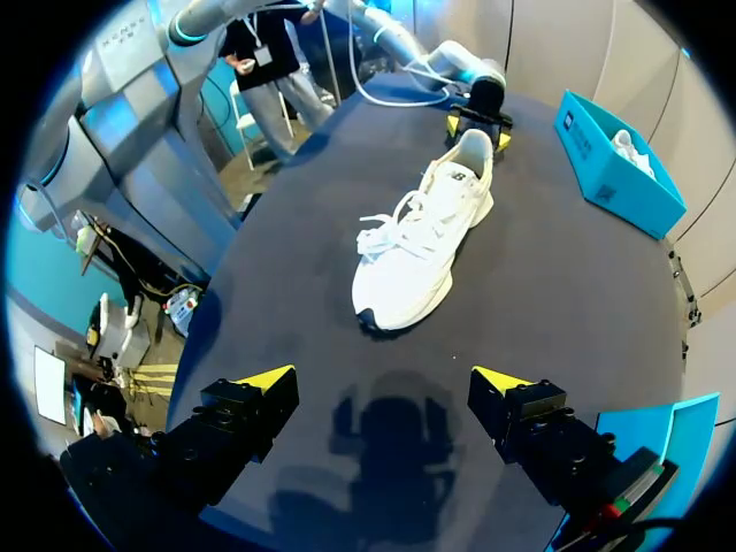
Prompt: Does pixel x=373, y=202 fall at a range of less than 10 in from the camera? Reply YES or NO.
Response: NO

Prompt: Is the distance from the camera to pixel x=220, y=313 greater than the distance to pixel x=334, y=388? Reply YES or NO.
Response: YES

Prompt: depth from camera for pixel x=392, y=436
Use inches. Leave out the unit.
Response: 9.2

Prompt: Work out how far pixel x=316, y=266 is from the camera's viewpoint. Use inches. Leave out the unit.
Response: 13.1

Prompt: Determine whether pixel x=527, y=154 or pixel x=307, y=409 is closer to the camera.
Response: pixel x=307, y=409

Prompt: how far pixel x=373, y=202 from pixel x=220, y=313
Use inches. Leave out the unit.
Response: 12.0

